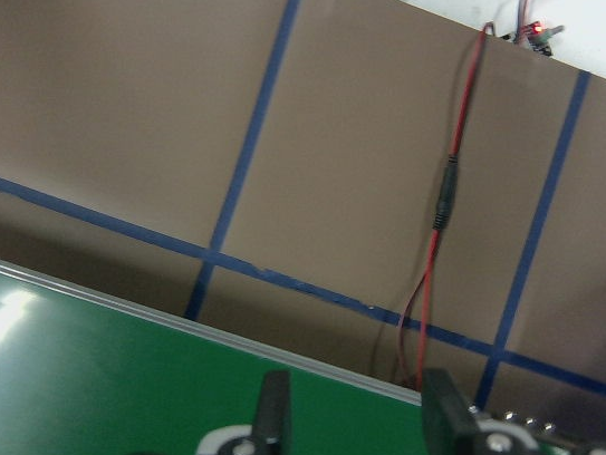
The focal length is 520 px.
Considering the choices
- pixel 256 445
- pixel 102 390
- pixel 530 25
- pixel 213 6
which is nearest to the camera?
pixel 256 445

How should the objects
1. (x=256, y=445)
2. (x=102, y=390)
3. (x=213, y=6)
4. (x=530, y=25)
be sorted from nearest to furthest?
1. (x=256, y=445)
2. (x=102, y=390)
3. (x=213, y=6)
4. (x=530, y=25)

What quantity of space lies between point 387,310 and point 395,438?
0.326ft

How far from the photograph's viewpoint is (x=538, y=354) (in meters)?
0.413

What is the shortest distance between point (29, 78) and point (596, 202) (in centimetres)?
45.3

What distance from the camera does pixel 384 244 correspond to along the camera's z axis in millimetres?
407

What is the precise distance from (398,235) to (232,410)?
178 mm

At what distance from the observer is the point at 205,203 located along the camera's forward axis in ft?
1.320

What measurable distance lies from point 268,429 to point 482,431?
1.94 inches

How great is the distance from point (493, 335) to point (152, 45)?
350 millimetres

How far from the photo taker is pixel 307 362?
350 millimetres

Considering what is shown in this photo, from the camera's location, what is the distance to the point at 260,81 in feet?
1.312

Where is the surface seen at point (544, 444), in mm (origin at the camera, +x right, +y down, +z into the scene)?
(159, 143, 341)

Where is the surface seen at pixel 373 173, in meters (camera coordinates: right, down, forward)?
(0.055, -0.043, 0.405)

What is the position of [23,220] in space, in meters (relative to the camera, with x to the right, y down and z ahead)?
(-0.211, -0.006, 0.399)

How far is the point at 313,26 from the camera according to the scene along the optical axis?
399 mm

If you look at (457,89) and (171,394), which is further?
(457,89)

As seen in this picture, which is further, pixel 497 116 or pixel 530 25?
pixel 530 25

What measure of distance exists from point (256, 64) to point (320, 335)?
0.217 meters

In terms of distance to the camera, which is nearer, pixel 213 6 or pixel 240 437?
pixel 240 437

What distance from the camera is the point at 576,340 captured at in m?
0.414

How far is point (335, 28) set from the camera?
15.75 inches

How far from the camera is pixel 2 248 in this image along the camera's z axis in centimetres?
39.9
